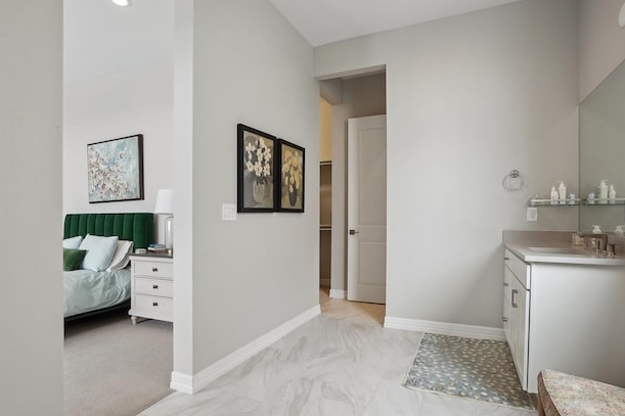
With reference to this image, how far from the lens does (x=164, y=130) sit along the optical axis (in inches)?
158

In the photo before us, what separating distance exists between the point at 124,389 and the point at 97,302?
1.56 metres

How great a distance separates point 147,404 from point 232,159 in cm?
159

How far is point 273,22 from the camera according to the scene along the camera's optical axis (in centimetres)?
309

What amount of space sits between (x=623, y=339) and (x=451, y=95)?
7.37 feet

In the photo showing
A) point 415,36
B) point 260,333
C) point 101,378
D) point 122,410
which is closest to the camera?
point 122,410

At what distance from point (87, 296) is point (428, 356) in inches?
122

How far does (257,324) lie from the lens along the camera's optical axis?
2.81 m

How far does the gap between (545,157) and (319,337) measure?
96.3 inches

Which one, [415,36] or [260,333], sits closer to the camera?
[260,333]

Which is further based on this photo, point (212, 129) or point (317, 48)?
point (317, 48)

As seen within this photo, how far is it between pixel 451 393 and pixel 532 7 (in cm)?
311

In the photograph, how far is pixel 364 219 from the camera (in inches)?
172

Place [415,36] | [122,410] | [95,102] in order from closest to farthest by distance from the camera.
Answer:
1. [122,410]
2. [415,36]
3. [95,102]

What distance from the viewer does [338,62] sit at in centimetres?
373

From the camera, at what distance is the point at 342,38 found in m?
3.65

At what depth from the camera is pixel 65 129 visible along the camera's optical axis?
478 cm

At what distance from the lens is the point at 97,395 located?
211 cm

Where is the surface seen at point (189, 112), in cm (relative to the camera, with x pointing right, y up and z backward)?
(-75, 58, -217)

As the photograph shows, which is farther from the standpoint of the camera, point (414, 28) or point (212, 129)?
point (414, 28)

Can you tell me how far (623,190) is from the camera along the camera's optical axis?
7.09ft

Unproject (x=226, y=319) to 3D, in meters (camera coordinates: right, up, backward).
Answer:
(-0.60, -0.78, -2.47)

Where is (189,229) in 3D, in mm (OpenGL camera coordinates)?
(-753, -132, -2168)
